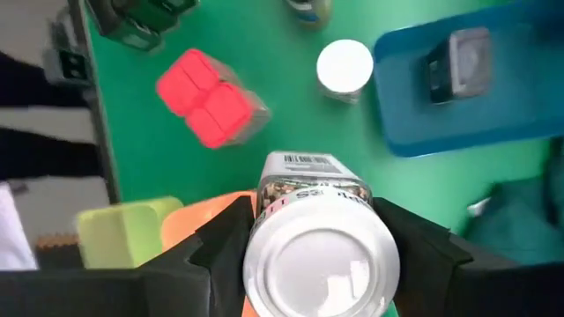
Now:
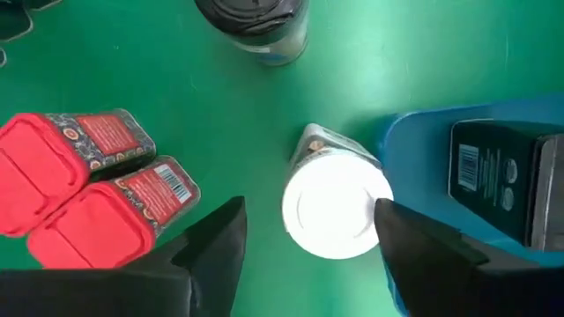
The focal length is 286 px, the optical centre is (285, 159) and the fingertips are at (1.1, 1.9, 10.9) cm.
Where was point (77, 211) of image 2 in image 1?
[215, 96]
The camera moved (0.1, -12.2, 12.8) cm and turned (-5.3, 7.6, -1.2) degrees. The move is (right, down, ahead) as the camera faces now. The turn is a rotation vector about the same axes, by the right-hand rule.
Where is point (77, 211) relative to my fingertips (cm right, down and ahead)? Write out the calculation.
Match in image 1: (215, 96)
Lens distortion: small
Corrected for the turn = (215, 96) rotated by (5.3, -7.6, 1.2) degrees = (172, 62)
Shift in y = 62 - 211 = -149 px
Pixels from centre = 62 - 159 = -97 px
Depth = (focal length × move down - pixels from centre × move ahead) / shift = (286 × (-12.2) - (-97) × 12.8) / (-149) = (-3489.2 - (-1241.6)) / (-149) = -2247.6 / (-149) = 15.1 cm
Right of the camera = (x - centre x) × depth / focal length = (77 - 285) × 15.1 / 286 = -11.0 cm
Down from the camera = (y - centre y) × depth / focal length = (211 - 159) × 15.1 / 286 = 2.7 cm
Offset = (right, down, depth) - fingertips = (-11.0, 2.7, 15.1) - (1.1, 1.9, 10.9) = (-12.1, 0.8, 4.2) cm
Between the fingers? no
